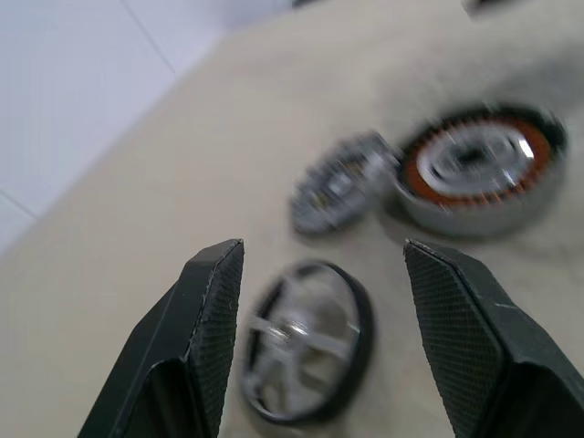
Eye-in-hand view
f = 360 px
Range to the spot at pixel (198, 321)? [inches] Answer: 2.5in
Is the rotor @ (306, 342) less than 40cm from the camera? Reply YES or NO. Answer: YES
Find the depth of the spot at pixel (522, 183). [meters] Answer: 0.190m
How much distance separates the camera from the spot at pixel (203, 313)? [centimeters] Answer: 6.6cm
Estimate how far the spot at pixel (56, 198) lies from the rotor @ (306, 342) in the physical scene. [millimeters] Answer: 653mm
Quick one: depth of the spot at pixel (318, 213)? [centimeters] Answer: 26.6cm
